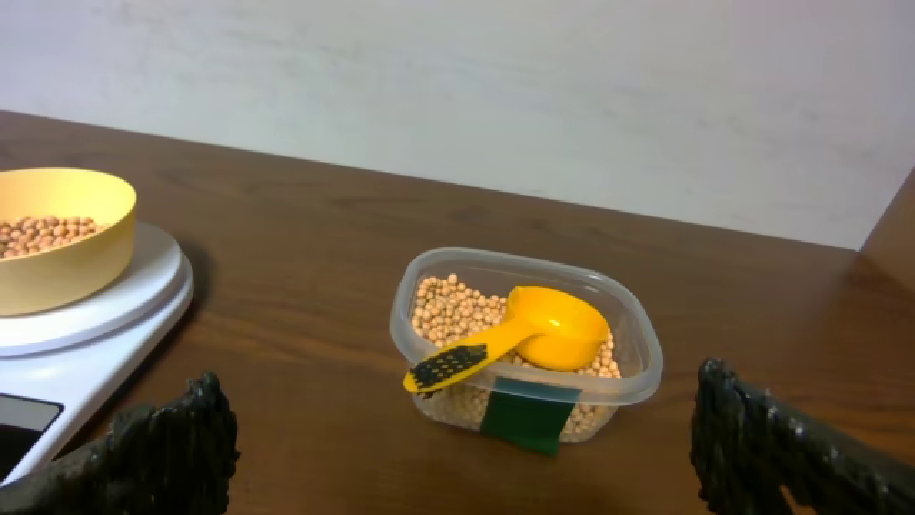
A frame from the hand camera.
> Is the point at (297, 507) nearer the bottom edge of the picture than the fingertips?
Yes.
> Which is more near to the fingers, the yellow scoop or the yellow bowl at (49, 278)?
The yellow scoop.
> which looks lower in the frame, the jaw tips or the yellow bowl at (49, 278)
The jaw tips.
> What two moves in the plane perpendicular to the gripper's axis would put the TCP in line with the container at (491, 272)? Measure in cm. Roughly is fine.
3 centimeters right, 8 centimeters down.
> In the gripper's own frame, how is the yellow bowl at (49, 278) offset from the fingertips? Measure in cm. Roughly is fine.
22 centimeters left, 4 centimeters down, 15 centimeters forward.
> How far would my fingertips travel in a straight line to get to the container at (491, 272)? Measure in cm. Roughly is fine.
24 centimeters.
